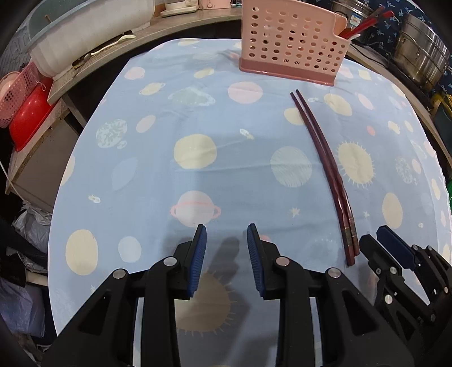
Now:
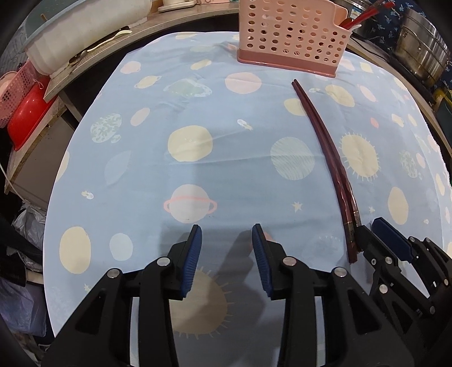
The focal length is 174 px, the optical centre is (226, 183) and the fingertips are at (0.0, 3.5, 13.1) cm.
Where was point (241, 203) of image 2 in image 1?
[243, 209]
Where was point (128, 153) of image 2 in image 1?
[134, 160]
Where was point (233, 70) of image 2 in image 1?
[235, 79]
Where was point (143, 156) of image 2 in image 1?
[149, 163]
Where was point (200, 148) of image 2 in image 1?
[205, 156]
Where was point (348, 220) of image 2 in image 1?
[346, 226]
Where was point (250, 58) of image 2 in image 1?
[251, 67]
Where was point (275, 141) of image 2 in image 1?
[275, 150]
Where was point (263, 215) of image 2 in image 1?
[263, 219]
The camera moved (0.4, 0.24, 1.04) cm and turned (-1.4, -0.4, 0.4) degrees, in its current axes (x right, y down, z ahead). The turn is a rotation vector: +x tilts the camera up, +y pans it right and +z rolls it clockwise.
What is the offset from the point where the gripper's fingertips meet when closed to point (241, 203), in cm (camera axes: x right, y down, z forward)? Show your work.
Match in image 1: (243, 209)
Lens distortion: small
Corrected for the turn = (243, 209) rotated by (1.4, 0.4, -0.4) degrees = (244, 205)
Disparity in x = 244 − 241 = 3 px, too small to triangulate
Estimated depth ≈ 14.5 cm
Right of the camera = (x − centre x) × depth ÷ focal length = (241 − 226) × 14.5 ÷ 174 = 1.2 cm
Down from the camera = (y − centre y) × depth ÷ focal length = (203 − 183) × 14.5 ÷ 174 = 1.7 cm
From the fingertips = (right, down, depth) − fingertips = (1.2, 1.7, 14.5) − (0.0, 3.5, 13.1) = (1.2, -1.8, 1.4) cm
Between the fingers? no
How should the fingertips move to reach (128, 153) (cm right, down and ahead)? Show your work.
Match in image 1: (134, 160)
Lens distortion: too large to triangulate
Estimated depth ≈ 16.7 cm
Right of the camera ≈ -10.7 cm
Down from the camera ≈ -3.2 cm
From the fingertips = (right, down, depth) − fingertips = (-10.7, -3.2, 16.7) − (0.0, 3.5, 13.1) = (-10.7, -6.7, 3.6) cm
Between the fingers? no
